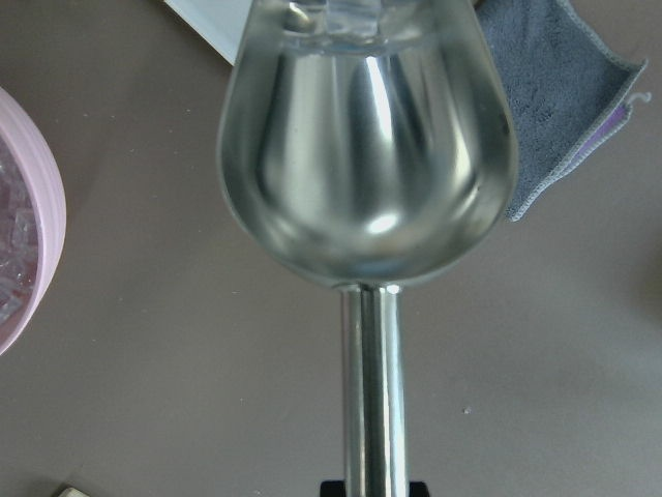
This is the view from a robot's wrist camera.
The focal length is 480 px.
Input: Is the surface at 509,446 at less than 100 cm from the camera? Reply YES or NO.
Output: YES
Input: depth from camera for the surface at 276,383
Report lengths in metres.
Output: Around 0.386 m
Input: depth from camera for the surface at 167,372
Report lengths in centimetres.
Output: Around 37.6 cm
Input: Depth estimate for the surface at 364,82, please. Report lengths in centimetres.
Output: Around 13.4 cm
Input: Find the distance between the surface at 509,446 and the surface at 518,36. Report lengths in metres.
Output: Around 0.335 m
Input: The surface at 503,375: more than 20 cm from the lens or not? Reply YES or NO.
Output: YES
